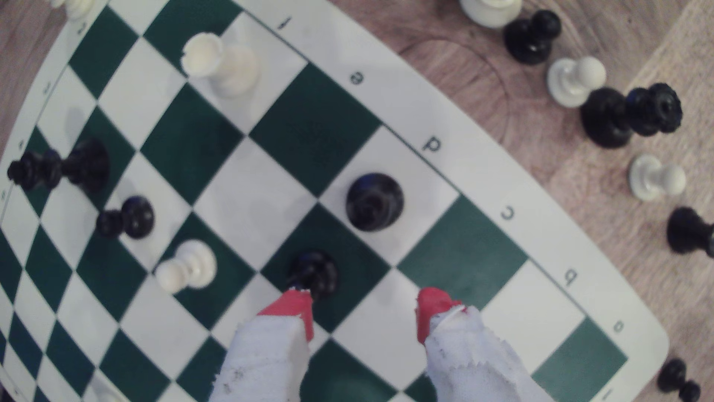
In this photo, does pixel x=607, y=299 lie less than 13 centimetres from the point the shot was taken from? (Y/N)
N
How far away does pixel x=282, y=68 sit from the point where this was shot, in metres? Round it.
The camera is 0.16 metres from pixel x=282, y=68.
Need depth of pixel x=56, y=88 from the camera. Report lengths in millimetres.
Close to 169 millimetres.
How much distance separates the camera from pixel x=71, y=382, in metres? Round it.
Somewhere near 0.18 metres.
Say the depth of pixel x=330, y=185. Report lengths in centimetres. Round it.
Approximately 17 centimetres.
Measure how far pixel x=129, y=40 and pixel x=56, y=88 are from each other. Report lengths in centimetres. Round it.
Just about 5 centimetres.
